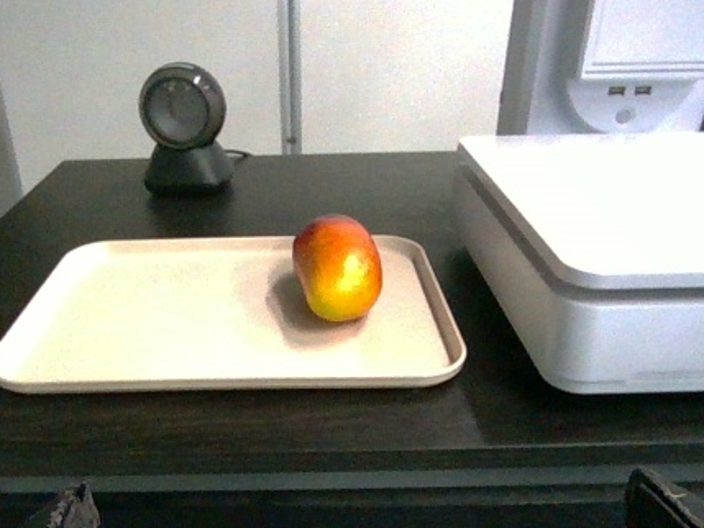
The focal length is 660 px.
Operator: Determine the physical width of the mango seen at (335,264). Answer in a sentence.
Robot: Width-wise, the mango seen at (335,264) comes in at 5.9 centimetres.
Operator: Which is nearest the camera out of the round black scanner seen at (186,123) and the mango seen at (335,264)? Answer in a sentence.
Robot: The round black scanner seen at (186,123) and the mango seen at (335,264) differ in depth, and the closer of them is the mango.
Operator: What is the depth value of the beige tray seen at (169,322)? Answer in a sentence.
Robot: The distance from the camera to the beige tray seen at (169,322) is 47.4 centimetres.
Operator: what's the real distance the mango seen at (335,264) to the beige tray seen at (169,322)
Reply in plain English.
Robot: Straight-line distance, the mango seen at (335,264) to the beige tray seen at (169,322): 12.7 centimetres.
